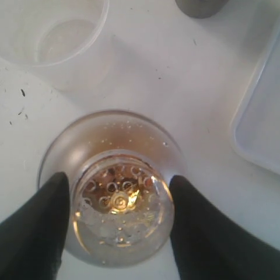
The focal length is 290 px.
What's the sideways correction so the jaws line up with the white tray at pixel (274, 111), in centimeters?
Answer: It's 17.1 centimeters right.
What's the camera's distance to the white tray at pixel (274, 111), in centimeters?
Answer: Looks like 31.2 centimeters.
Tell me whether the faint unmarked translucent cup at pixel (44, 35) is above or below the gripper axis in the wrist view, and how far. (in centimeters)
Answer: Looks like 5.6 centimeters up.
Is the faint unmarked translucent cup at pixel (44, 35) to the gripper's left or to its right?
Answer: Left, that's it.
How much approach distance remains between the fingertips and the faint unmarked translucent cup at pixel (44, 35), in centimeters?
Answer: Estimated 24.4 centimeters.
